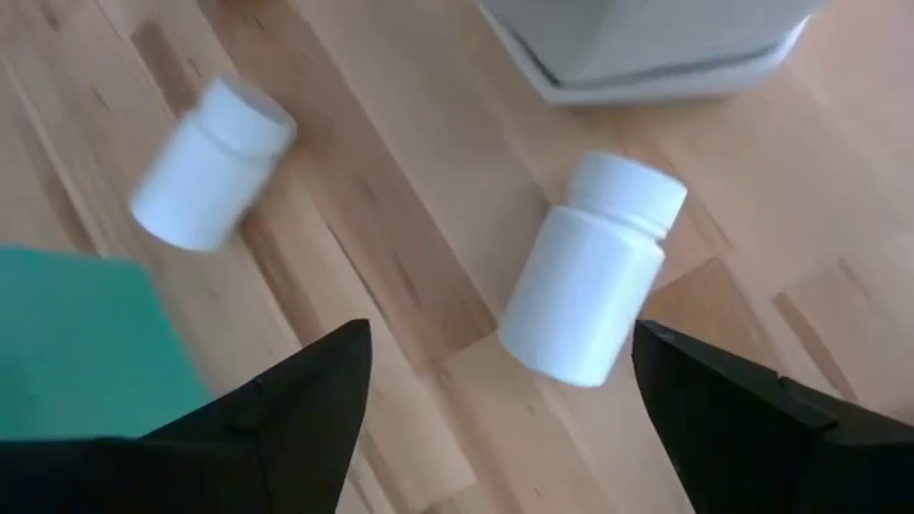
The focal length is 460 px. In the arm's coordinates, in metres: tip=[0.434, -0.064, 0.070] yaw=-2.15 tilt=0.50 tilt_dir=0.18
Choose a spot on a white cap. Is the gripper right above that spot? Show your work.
White cap: at (620, 187)
Spot straight below the gripper: (543, 316)
Gap right in the picture: about 0.023 m
Gap up in the picture: about 0.039 m
Picture right, in the arm's axes = (cos(yaw), sin(yaw)) = (cos(-2.15), sin(-2.15)) = (-0.547, -0.837)
Picture up, in the arm's axes = (-sin(yaw), cos(yaw)) = (0.837, -0.547)
Move = gap right * picture right + gap up * picture up = 0.023 * (-0.547, -0.837) + 0.039 * (0.837, -0.547) = (0.020, -0.041) m
Target = tip + move = (0.434, -0.064) + (0.020, -0.041) = (0.454, -0.105) m
Length of the move = sqrt(0.020^2 + (-0.041)^2) = 0.046 m
Lined up (within 0.02 m)? 0.046 >= 0.02, so no
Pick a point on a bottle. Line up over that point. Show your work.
Bottle: at (591, 269)
Spot straight below the gripper: (543, 316)
Gap right in the picture: about 0.015 m
Gap up in the picture: about 0.016 m
Picture right, in the arm's axes = (cos(yaw), sin(yaw)) = (cos(-2.15), sin(-2.15)) = (-0.547, -0.837)
Picture up, in the arm's axes = (-sin(yaw), cos(yaw)) = (0.837, -0.547)
Move = gap right * picture right + gap up * picture up = 0.015 * (-0.547, -0.837) + 0.016 * (0.837, -0.547) = (0.005, -0.021) m
Target = tip + move = (0.434, -0.064) + (0.005, -0.021) = (0.439, -0.085) m
Length of the move = sqrt(0.005^2 + (-0.021)^2) = 0.022 m
Lined up to begin with (within 0.02 m)? 0.022 >= 0.02, so no
